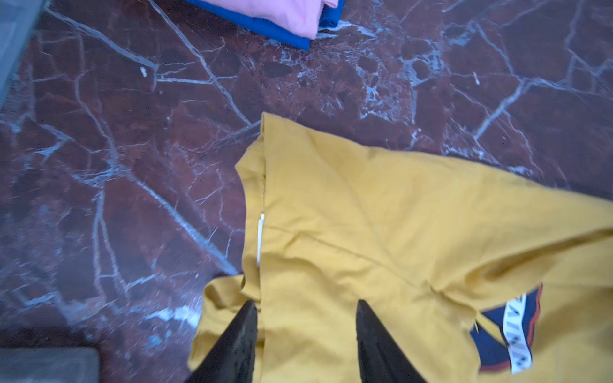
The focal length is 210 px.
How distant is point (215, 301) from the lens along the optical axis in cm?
18.8

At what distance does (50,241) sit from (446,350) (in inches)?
14.29

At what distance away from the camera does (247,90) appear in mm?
203

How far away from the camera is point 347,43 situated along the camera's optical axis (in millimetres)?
210

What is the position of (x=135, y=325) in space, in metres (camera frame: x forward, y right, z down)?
(0.194, -0.153, 0.114)

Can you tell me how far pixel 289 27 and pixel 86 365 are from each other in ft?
1.030

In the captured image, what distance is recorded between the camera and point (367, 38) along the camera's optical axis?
212 mm

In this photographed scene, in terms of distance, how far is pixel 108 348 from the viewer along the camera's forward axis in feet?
0.630

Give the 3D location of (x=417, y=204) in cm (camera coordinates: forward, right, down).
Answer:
(20.1, 10.6, 1.2)

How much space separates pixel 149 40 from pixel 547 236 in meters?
0.412

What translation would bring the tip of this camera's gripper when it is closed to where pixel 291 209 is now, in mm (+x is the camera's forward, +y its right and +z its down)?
(98, -11, -35)

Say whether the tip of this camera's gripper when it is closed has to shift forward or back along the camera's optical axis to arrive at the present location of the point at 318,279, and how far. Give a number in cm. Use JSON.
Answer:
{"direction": "forward", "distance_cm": 9.8}

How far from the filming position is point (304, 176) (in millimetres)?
190

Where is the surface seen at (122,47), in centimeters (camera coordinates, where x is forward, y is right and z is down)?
(19.6, -16.7, -12.3)

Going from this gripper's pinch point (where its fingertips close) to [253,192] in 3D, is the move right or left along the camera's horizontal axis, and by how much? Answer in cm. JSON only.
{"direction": "left", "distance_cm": 4.6}

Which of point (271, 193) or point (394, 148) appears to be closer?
point (271, 193)

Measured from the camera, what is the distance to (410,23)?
215 mm

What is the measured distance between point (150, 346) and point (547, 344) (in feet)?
1.264

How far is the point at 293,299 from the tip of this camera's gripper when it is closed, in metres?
0.101

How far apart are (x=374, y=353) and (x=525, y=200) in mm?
241

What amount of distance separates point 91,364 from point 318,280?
0.667ft

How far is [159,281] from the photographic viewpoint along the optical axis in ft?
0.643

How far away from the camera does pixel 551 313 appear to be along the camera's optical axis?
0.714ft
